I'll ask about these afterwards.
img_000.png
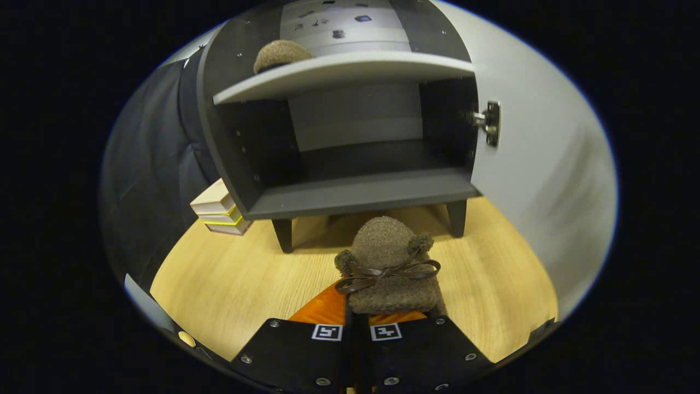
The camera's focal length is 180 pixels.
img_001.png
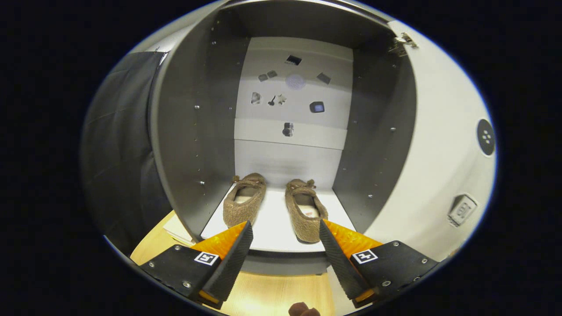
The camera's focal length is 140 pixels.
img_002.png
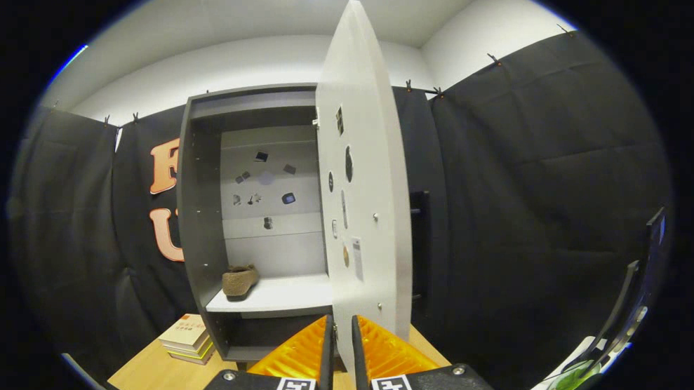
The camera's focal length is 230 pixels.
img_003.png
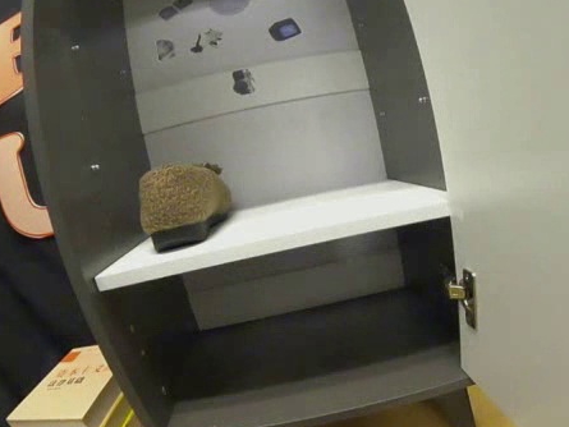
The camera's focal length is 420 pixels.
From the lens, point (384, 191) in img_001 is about 8.2 inches away.
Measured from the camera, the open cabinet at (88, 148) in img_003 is 15.2 inches away.
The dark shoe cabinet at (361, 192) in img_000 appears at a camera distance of 8.6 inches.
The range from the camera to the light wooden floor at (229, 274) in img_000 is 10.3 inches.
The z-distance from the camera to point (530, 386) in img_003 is 9.1 inches.
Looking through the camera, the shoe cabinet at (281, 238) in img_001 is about 9.8 inches away.
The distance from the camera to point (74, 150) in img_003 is 13.9 inches.
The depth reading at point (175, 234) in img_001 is 13.8 inches.
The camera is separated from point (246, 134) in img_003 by 23.5 inches.
